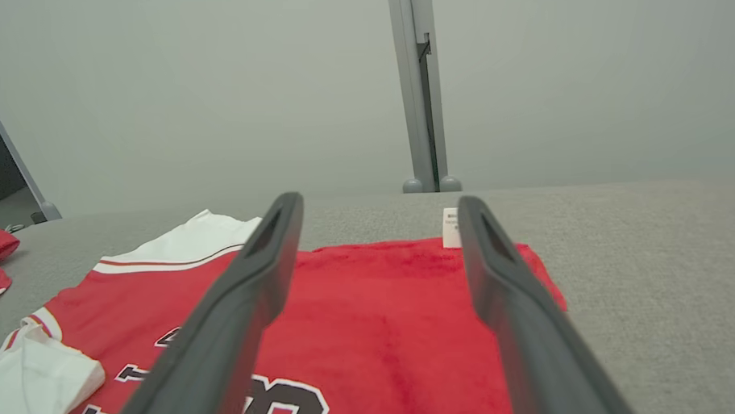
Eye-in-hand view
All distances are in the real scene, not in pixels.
how far apart the spot at pixel (x=493, y=390) and the spot at pixel (x=322, y=354)
Answer: 10.5 cm.
Measured from the camera, is the spot at pixel (x=109, y=46) farther than the spot at pixel (x=322, y=354)?
Answer: Yes.
I want to know how far the spot at pixel (x=396, y=339) is from the camera.
Answer: 25.4 cm.
please estimate depth for the spot at pixel (x=104, y=122)
Answer: 86.4 cm.
Is it the case that the spot at pixel (x=493, y=390) is closer to the camera than the spot at pixel (x=683, y=146)?
Answer: Yes.
